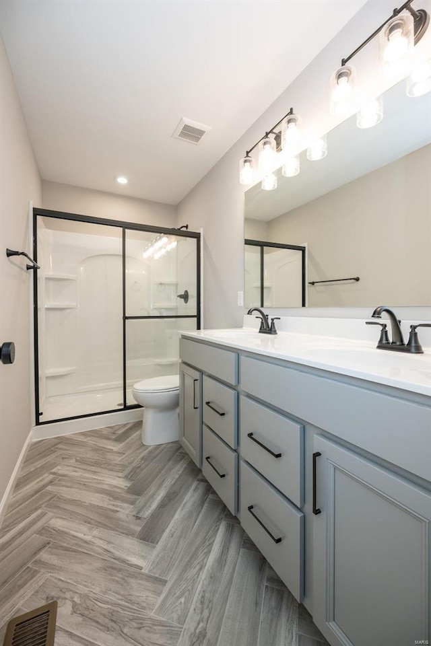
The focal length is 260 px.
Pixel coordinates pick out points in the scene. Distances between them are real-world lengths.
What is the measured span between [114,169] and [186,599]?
3125mm

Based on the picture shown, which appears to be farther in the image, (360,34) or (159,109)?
(159,109)

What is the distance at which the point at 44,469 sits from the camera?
1.73 m

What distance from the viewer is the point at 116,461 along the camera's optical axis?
1.82 meters

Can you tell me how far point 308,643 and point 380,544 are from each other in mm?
544

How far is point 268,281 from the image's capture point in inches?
72.8

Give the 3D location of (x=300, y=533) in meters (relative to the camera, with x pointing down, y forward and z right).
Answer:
(0.64, 0.80, 0.26)

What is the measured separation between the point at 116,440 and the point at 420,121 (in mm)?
2604

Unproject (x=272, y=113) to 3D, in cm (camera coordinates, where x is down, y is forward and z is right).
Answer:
(-138, 173, 37)

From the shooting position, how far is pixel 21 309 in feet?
5.91

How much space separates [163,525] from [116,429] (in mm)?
1240

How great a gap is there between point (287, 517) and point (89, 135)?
9.00 feet

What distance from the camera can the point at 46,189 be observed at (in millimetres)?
2814

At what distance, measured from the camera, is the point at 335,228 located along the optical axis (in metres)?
1.35

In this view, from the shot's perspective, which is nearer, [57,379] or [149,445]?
[149,445]

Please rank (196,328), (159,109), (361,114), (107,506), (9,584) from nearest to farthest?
(9,584), (361,114), (107,506), (159,109), (196,328)

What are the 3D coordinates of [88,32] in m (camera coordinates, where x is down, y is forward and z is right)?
(-1.46, 1.32, -0.64)

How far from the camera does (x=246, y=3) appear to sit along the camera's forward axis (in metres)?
1.19

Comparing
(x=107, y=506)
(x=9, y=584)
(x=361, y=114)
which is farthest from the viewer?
(x=107, y=506)

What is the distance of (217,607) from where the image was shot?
92 cm

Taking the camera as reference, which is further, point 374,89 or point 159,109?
point 159,109

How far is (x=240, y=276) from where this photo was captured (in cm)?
214

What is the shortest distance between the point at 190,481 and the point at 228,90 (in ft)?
7.97
